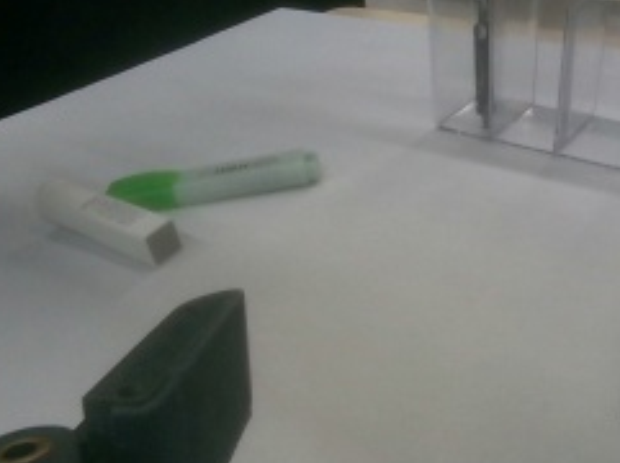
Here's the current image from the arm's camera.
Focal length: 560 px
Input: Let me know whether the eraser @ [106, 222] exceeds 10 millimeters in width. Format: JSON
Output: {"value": true}
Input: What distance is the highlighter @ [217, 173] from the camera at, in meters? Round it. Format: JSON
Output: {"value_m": 0.32}
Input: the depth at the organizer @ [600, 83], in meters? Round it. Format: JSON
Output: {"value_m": 0.28}
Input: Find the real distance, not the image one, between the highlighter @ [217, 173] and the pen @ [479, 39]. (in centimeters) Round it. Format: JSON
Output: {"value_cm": 16}
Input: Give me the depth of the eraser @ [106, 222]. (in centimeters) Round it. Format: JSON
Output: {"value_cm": 28}
